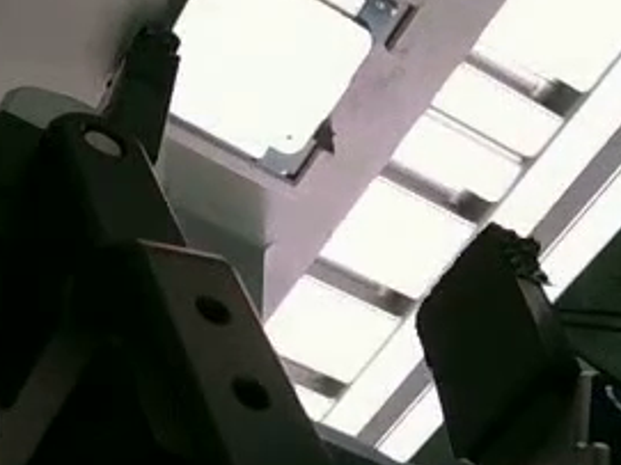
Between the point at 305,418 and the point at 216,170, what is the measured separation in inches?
6.91

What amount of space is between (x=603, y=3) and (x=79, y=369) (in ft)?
0.620

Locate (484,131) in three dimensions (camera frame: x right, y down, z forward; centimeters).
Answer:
(4.8, -2.8, 25.5)

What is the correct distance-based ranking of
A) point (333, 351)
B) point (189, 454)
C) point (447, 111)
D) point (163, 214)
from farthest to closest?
point (333, 351) → point (447, 111) → point (163, 214) → point (189, 454)

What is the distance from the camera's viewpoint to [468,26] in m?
0.230

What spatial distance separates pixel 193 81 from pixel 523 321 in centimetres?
11.6

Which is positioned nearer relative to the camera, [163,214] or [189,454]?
[189,454]

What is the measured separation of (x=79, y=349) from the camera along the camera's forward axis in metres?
0.093

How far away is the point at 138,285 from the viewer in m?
0.087

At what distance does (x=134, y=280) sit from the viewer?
0.288 feet

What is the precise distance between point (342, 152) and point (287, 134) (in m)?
0.024

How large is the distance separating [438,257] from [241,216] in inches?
2.44

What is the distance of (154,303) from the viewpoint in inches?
3.33

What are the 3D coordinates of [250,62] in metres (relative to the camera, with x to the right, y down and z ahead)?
(-0.014, -0.041, 0.218)

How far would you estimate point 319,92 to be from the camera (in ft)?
0.731

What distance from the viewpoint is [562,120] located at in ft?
0.834

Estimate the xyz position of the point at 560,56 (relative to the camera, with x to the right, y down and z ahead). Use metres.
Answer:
(0.065, -0.046, 0.244)

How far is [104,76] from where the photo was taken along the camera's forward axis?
0.235m

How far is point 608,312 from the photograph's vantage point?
4.239 ft

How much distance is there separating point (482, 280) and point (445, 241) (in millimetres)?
129

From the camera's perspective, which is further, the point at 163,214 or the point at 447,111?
the point at 447,111

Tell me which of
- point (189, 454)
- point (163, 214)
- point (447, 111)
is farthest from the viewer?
point (447, 111)
